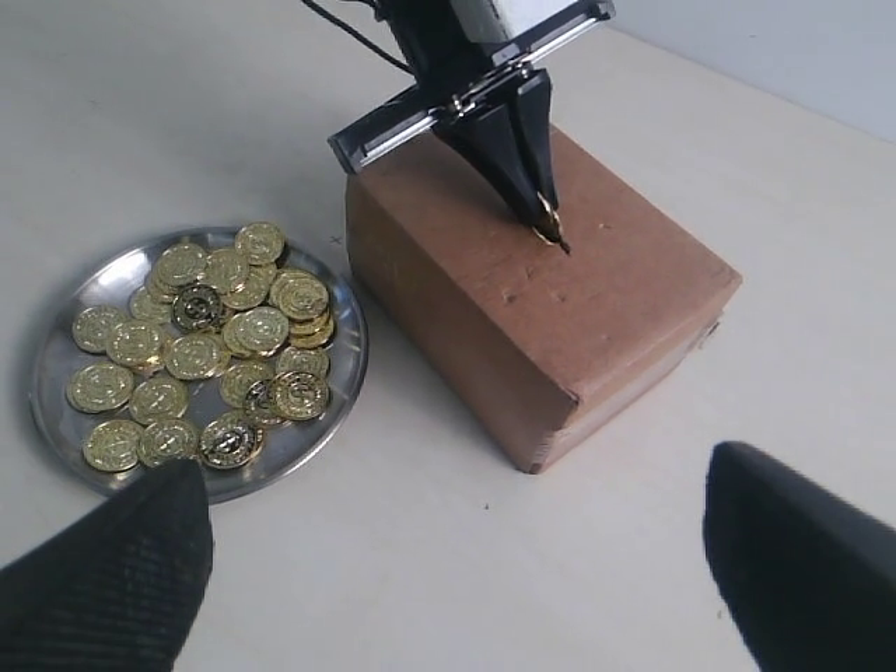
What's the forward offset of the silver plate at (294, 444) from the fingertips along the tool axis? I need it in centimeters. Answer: Close to 26.2 centimeters.
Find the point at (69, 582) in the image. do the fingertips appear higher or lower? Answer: In the image, the fingertips appear higher than the point at (69, 582).
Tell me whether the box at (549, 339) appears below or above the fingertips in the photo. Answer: The box at (549, 339) appears above the fingertips in the photo.
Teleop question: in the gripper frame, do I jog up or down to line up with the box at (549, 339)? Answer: In the gripper's frame, the vertical direction toward the box at (549, 339) is down.
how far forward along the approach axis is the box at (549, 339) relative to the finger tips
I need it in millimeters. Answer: Approximately 220 millimeters.
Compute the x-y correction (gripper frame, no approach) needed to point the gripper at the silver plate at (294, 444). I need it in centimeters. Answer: Move 8.9 centimeters to the left and 14.8 centimeters down.
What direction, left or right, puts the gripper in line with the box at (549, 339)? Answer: Right.
